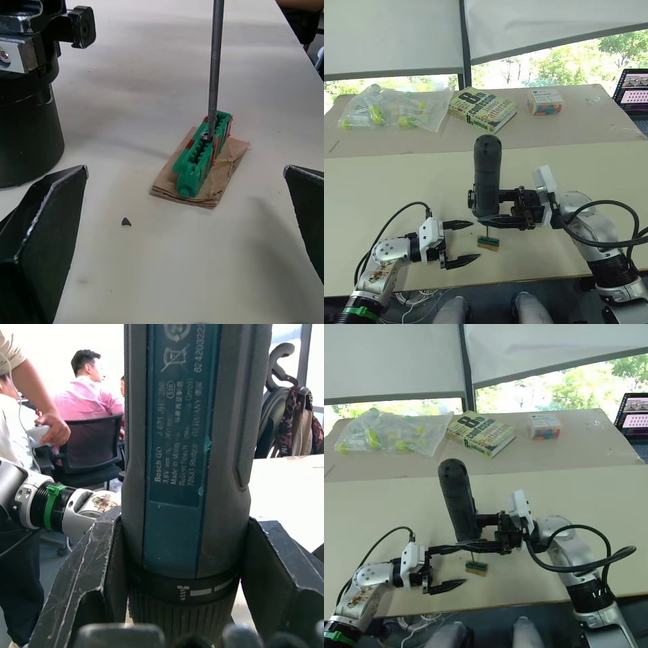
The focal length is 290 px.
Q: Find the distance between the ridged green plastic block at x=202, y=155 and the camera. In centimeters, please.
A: 11.8cm
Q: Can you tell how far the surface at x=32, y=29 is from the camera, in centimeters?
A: 7.8cm
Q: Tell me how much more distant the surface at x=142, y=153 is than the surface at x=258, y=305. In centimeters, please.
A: 5.0cm
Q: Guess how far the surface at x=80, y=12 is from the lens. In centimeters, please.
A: 9.0cm
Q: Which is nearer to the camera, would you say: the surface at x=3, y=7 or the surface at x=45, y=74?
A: The surface at x=3, y=7
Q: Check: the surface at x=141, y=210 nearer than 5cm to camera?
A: No
